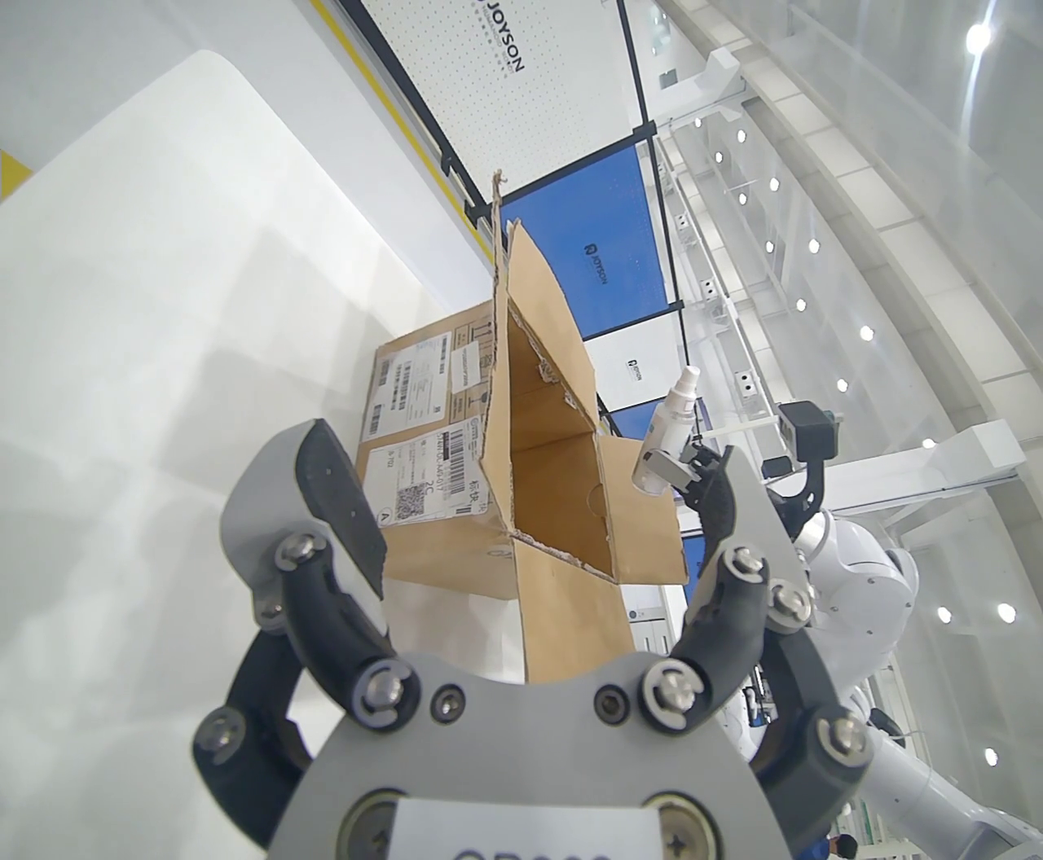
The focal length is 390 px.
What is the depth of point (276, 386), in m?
0.304
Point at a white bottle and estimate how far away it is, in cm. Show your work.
Location: (671, 422)
Edges: (650, 423), (689, 437)
Size in pixels = √((689 − 650)² + (437 − 423)²) = 41 px
Real size ≈ 4.0 cm
Distance = focal length × real size ÷ size in pixels = 390 × 4.0 ÷ 41 = 38.0 cm
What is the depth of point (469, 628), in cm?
46.2
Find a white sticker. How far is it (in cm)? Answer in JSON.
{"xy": [421, 479], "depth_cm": 31.6}
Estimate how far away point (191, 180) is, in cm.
27.0
